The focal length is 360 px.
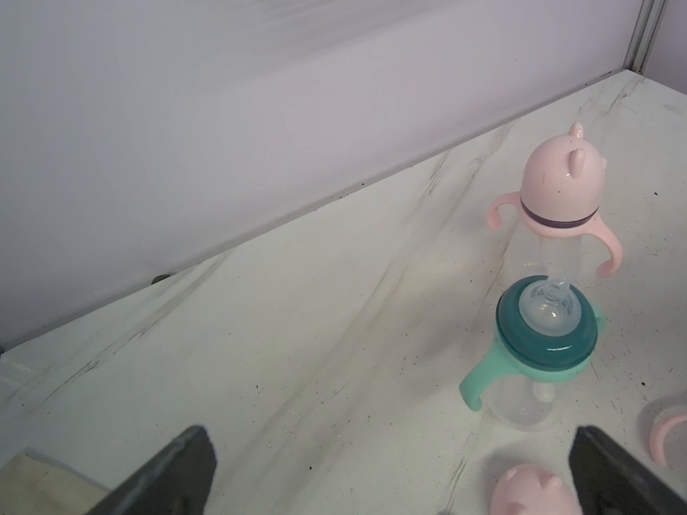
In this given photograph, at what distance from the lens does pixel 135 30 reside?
40.1 centimetres

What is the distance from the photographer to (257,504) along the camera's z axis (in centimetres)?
35.2

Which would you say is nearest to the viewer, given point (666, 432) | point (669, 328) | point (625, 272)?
point (666, 432)

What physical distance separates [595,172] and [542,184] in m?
0.04

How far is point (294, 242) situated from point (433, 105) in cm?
30.6

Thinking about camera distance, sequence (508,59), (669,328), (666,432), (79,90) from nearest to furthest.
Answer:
(666,432) → (669,328) → (79,90) → (508,59)

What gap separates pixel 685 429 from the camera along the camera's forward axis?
28.7 cm

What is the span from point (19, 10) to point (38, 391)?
1.266 feet

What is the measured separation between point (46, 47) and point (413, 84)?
422 mm

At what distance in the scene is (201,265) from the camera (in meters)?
0.56

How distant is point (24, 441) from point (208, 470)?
0.49 meters

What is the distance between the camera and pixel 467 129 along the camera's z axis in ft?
2.06

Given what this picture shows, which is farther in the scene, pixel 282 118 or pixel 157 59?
pixel 282 118

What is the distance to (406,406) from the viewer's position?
366mm

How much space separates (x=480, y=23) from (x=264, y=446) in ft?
1.95

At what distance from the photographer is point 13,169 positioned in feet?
1.48

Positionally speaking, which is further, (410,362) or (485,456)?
(410,362)

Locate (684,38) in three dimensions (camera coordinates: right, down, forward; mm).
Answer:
(622, -375, 559)

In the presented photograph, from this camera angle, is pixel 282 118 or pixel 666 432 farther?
pixel 282 118

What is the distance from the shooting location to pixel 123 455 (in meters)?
0.41

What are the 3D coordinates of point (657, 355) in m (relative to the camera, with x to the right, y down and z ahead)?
(0.318, 0.094, 0.326)

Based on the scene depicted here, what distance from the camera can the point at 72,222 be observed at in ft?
1.66

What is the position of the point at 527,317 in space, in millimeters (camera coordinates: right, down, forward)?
(126, 38, 233)
